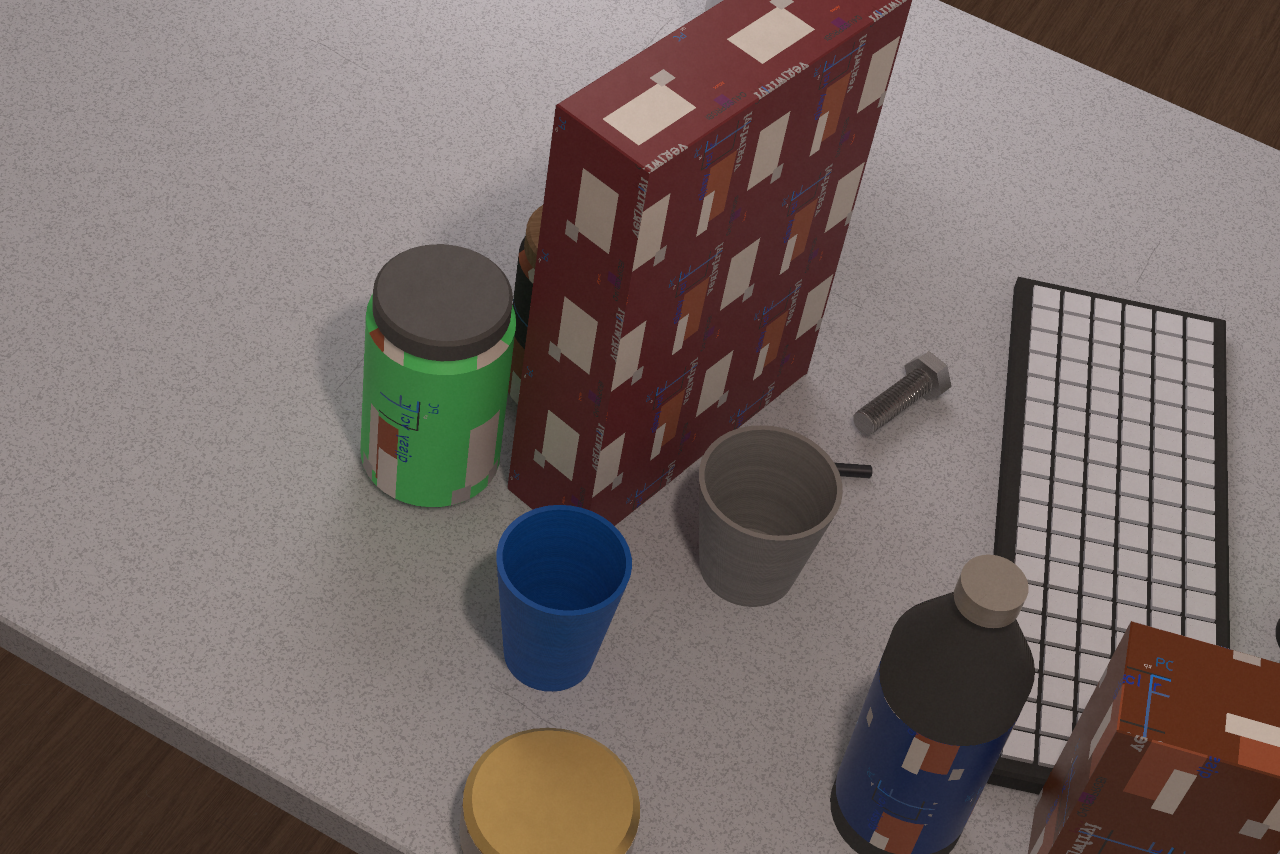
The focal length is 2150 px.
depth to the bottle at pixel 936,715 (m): 0.96
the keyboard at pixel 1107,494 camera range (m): 1.21
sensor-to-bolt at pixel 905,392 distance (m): 1.24
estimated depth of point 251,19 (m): 1.40
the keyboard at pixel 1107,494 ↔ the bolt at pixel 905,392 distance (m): 0.13
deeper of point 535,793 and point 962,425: point 962,425
